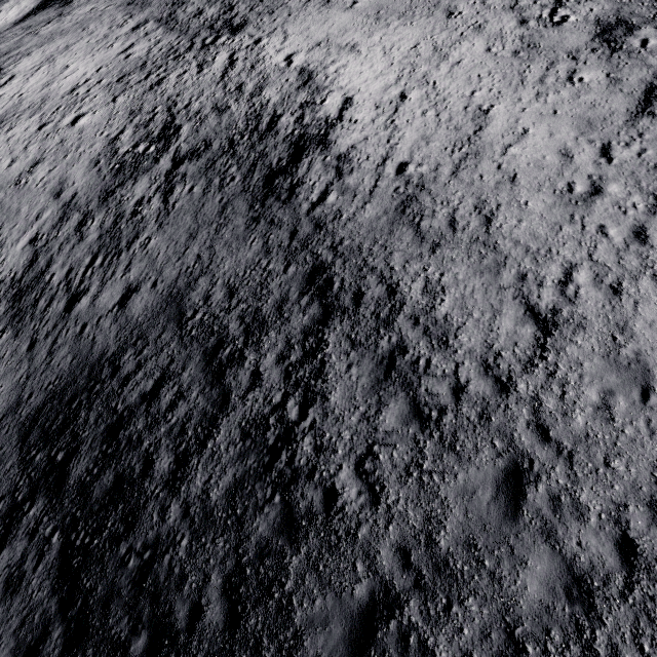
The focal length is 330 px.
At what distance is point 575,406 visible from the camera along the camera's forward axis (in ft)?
24.8

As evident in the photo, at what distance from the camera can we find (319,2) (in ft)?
82.2

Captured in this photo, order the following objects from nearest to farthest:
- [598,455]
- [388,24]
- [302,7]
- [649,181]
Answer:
[598,455]
[649,181]
[388,24]
[302,7]

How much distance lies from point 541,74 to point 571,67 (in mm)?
1254

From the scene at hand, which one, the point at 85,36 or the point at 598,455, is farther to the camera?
the point at 85,36

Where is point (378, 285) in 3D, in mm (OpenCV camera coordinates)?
(1603, -1372, 10578)

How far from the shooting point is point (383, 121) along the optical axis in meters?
15.1

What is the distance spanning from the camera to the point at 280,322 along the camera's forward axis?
1092 centimetres

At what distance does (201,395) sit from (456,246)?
31.1 ft

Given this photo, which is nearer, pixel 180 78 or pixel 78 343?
pixel 78 343

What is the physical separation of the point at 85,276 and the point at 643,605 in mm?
20324

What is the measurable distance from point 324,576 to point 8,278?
20.1 m

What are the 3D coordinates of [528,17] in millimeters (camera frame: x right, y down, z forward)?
(10722, -16676, 17641)

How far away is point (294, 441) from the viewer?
8922 millimetres

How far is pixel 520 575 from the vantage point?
6406mm

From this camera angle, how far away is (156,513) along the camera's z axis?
362 inches

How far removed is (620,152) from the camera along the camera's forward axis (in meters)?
11.3

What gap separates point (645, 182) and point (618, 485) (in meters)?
9.63

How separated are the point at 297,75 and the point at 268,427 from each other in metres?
20.4

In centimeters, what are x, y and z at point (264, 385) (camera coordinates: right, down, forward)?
(-195, 173, 1000)

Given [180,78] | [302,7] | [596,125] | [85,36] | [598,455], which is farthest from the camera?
[85,36]

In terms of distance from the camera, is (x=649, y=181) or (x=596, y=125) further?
(x=596, y=125)

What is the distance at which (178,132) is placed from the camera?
61.8 feet
